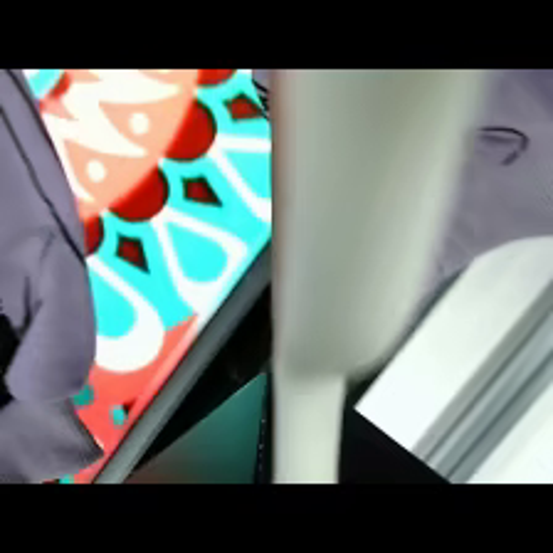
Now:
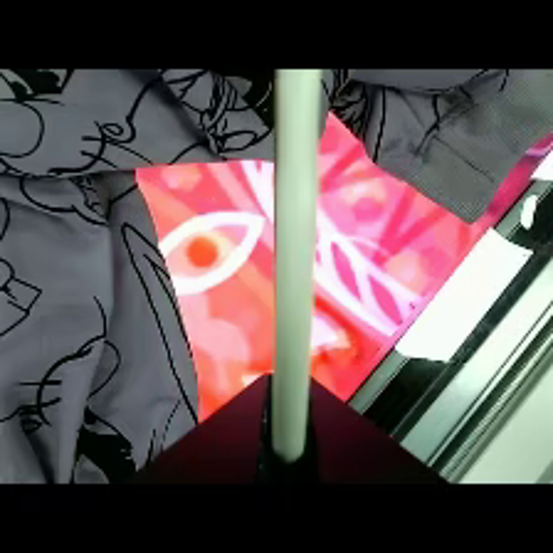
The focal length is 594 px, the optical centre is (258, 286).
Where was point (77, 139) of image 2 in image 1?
out of view
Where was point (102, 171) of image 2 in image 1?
out of view
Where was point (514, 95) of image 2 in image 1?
out of view
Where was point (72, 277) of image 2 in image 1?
out of view
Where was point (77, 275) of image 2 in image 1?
out of view
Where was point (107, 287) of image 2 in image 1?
out of view
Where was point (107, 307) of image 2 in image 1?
out of view
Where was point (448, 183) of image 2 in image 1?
out of view
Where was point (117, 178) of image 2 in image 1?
out of view
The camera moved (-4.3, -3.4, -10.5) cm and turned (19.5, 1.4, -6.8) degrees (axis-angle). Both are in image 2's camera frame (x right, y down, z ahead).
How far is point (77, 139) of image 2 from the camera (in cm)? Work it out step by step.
In image 1: out of view, so can't triangulate
Depth ≈ 30.8 cm
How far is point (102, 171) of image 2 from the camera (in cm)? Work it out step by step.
In image 1: out of view, so can't triangulate
Depth ≈ 32.8 cm
